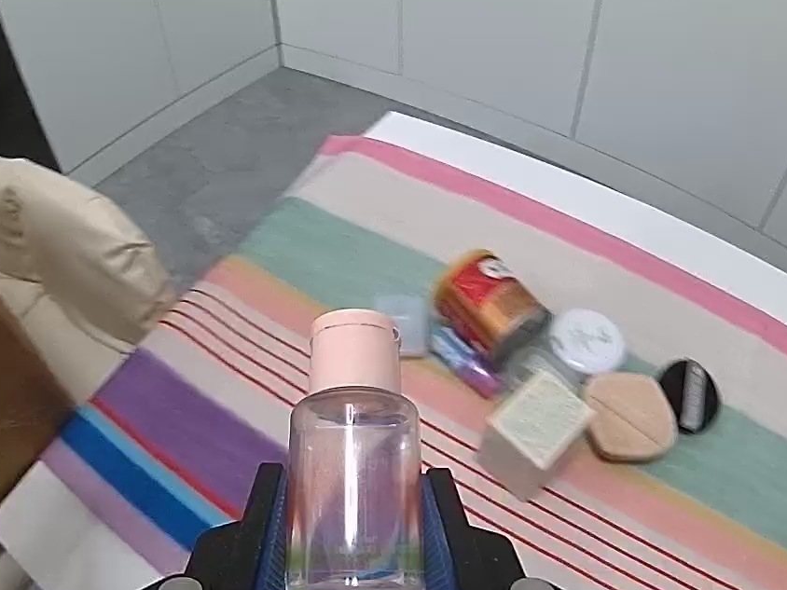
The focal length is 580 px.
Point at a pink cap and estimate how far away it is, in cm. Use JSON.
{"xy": [356, 348], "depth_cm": 12.3}
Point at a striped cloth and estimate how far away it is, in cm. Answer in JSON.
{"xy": [745, 528], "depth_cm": 29.7}
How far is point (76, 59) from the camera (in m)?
1.071
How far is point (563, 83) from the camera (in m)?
1.081
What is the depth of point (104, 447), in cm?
35.9
